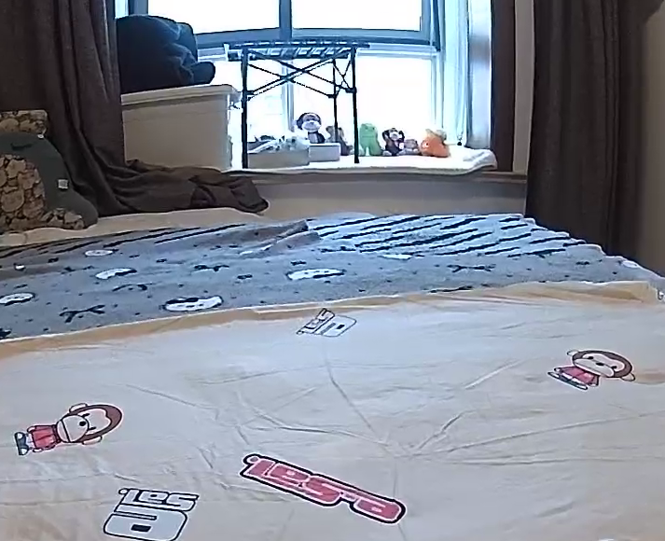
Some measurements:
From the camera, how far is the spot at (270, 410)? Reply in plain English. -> Looks like 56.0 centimetres.
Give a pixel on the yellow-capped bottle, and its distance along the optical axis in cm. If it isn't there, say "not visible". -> not visible
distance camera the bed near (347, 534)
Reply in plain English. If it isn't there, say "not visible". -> Roughly 37.1 centimetres.
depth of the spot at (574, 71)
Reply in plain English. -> 180.0 centimetres or so.
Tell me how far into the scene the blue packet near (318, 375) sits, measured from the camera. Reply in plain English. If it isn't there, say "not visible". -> not visible
